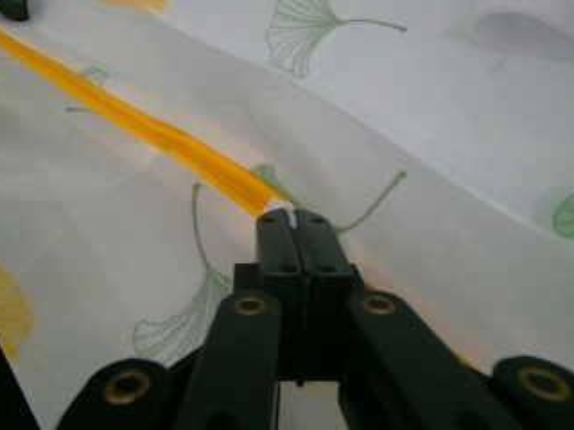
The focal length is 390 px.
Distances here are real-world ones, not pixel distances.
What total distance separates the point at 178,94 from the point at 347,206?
0.107 m

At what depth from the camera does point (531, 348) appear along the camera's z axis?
0.100 meters

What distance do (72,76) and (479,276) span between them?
0.714 feet

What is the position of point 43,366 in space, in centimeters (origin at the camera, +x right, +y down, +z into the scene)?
(-7.1, 4.4, 10.8)

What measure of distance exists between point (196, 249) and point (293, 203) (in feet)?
0.135

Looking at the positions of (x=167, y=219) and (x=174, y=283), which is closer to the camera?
(x=174, y=283)

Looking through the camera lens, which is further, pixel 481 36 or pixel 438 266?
pixel 481 36

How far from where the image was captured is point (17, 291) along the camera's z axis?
13.1 centimetres

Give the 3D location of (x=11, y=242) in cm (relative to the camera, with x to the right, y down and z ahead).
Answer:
(-11.2, 1.1, 14.9)

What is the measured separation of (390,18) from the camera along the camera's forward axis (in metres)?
0.179

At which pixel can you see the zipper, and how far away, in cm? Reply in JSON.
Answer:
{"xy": [126, 115], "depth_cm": 18.9}

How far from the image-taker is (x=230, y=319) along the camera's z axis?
6.6cm

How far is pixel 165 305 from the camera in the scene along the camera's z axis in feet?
0.411

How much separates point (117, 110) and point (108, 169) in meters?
0.036

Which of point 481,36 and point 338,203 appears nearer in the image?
point 338,203

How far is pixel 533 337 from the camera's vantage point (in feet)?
0.331

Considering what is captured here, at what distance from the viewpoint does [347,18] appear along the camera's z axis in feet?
0.599

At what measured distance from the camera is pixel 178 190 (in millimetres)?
165
